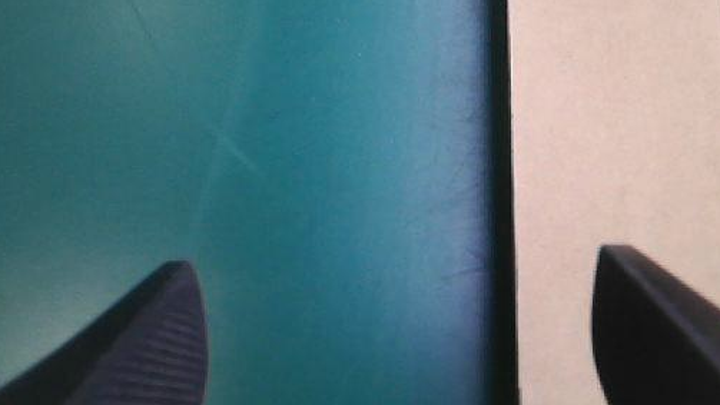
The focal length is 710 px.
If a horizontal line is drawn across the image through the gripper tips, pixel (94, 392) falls below it.
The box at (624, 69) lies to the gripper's right.
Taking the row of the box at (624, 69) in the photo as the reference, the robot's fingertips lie below it.
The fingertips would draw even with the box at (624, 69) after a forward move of 17.3 centimeters.
